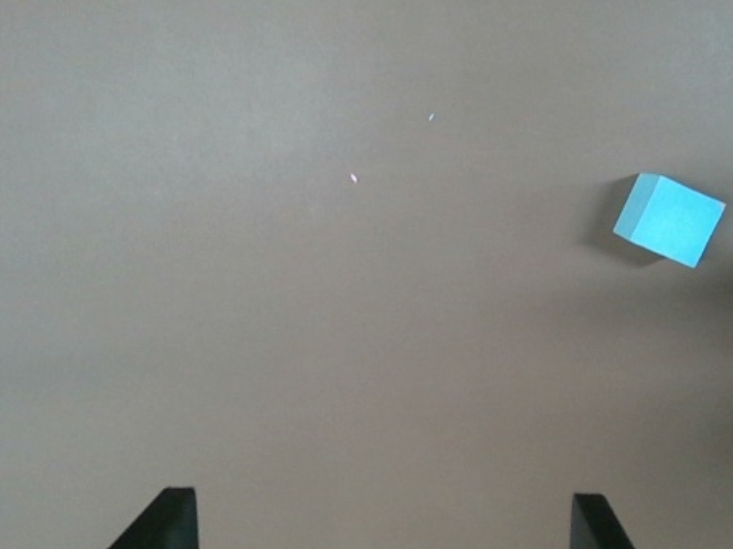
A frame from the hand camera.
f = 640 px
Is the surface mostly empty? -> Yes, most of the surface is bare.
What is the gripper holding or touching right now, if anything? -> Nothing
Length of the straight line joining the spot at pixel (x=548, y=371) and the light blue block seen at (x=669, y=218), in inches? No need to be exact. Spell it out. -> Seven inches
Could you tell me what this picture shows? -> A light blue block sits on a plain greyish-brown surface with two tiny white specks, and two dark gripper fingertips show at the bottom edge.
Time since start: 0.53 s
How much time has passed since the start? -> 0.53 s
Does the spot at pixel (x=548, y=371) lie beyond 44 inches of the camera? -> No
